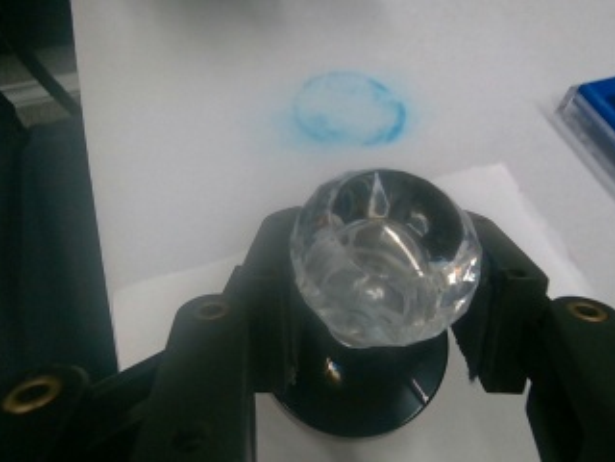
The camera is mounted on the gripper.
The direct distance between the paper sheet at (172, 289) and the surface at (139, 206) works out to 3.6 centimeters.
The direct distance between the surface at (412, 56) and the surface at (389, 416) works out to 16.8 centimeters.
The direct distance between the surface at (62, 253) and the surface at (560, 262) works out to 18.5 centimeters.
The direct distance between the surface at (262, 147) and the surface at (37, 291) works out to 9.7 centimeters.
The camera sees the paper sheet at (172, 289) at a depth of 13.8 centimeters.
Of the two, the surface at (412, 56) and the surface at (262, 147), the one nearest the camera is the surface at (262, 147).
